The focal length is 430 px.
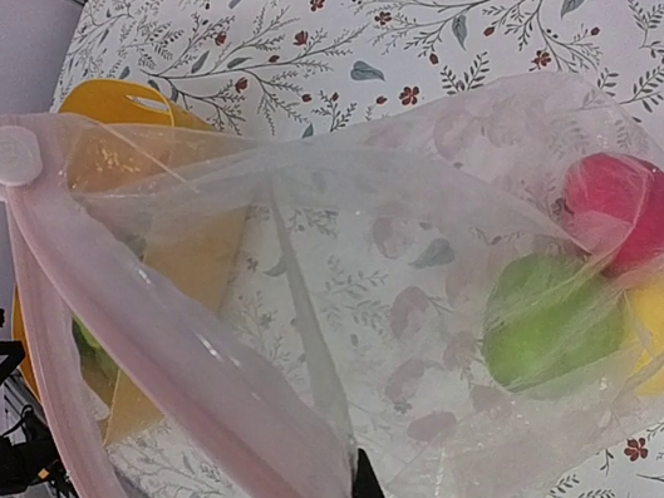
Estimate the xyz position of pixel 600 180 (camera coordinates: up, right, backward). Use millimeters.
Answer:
(44, 170, -233)

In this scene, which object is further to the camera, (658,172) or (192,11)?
(192,11)

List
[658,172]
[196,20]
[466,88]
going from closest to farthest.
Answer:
[658,172], [466,88], [196,20]

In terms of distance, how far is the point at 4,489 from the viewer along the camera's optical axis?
0.404 meters

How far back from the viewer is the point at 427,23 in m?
0.310

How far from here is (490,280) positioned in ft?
0.901

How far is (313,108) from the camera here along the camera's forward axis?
1.154 feet

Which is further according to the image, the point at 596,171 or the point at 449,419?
the point at 449,419

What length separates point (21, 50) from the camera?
1.803 ft

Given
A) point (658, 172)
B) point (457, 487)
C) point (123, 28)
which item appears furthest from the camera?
point (123, 28)

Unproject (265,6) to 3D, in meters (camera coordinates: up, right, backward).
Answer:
(0.247, -0.069, -0.386)

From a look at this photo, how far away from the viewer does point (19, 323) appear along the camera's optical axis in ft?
1.209

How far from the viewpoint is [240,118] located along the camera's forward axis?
0.387 m

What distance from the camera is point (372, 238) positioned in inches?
11.80

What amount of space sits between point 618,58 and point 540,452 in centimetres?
28.9

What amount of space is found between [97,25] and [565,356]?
73.4cm

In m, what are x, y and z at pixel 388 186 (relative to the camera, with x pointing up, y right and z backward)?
(0.045, 0.040, -0.301)

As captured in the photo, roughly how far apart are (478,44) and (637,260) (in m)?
0.195

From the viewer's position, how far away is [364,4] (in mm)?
337

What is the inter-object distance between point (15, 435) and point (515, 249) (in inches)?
33.09

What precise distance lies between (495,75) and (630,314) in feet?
0.633

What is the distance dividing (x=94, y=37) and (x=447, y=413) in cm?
68.5

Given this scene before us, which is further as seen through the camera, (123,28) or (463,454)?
(123,28)
